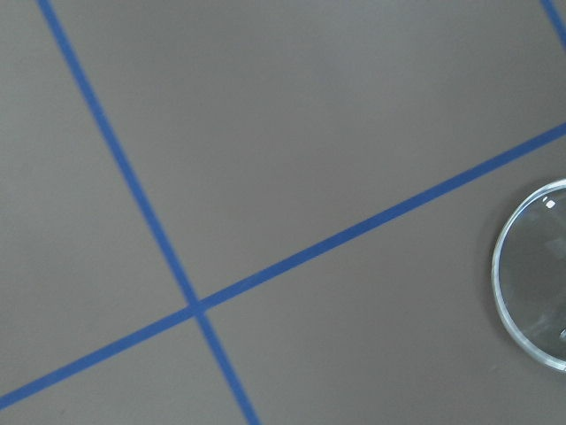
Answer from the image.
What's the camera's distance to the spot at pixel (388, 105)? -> 363 mm
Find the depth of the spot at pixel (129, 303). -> 350 mm
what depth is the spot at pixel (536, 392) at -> 361 mm
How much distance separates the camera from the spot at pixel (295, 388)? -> 354 mm
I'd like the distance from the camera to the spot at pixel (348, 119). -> 361 mm
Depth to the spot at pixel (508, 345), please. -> 361 mm
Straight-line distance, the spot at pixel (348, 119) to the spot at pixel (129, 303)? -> 247 mm
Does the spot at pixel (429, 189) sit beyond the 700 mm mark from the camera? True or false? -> false
